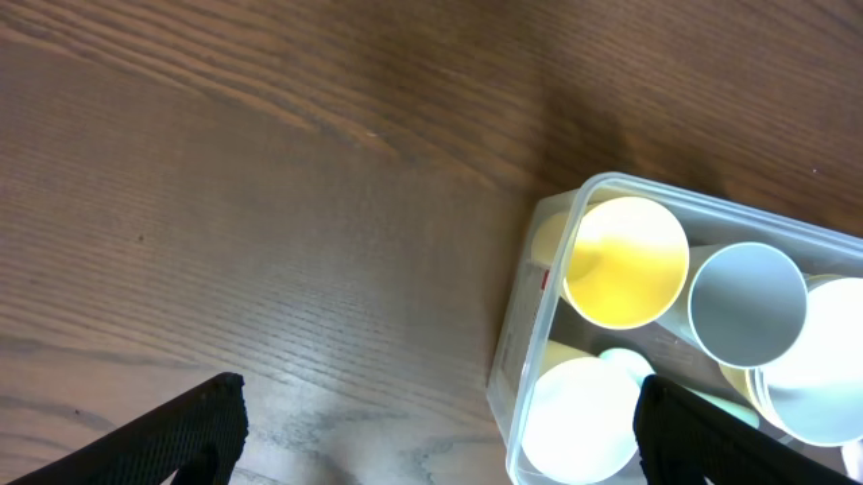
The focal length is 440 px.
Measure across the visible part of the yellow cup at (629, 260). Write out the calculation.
True span ~ 7.6 cm
Opposite edges: (611, 327), (646, 200)
Apparent span = sqrt((646 - 611)**2 + (327 - 200)**2) = 132 px
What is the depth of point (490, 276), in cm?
33.0
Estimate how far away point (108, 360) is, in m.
0.30
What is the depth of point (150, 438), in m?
0.07
